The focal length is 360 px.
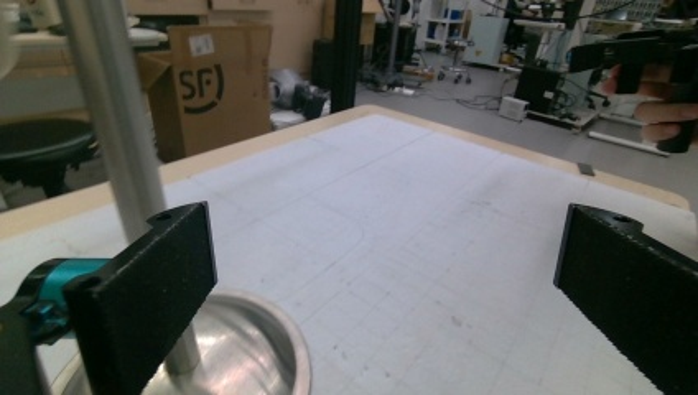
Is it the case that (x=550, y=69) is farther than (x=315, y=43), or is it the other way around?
(x=315, y=43)

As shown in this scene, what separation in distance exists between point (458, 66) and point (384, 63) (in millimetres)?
1421

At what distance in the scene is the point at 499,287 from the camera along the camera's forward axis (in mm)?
311

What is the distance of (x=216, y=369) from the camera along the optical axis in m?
0.219

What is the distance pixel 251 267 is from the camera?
30.8 cm

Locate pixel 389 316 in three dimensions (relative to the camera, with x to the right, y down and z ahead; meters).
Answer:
(0.031, 0.091, 0.273)

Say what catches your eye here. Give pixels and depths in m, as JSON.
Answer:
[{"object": "pole", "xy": [116, 124], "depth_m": 0.128}]

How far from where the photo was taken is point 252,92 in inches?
73.00

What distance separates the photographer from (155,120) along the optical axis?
1716 millimetres

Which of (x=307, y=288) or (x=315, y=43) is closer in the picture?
(x=307, y=288)

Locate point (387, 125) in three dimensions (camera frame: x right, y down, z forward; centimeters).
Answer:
(7.2, -13.5, 67.2)

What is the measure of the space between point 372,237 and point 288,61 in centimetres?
326.7

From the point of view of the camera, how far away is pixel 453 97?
3.511m

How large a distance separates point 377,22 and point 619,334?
397.9cm

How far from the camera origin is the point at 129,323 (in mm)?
58

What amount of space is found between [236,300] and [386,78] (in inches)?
140.87

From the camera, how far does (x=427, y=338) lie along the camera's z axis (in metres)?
0.258

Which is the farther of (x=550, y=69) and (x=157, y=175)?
(x=550, y=69)
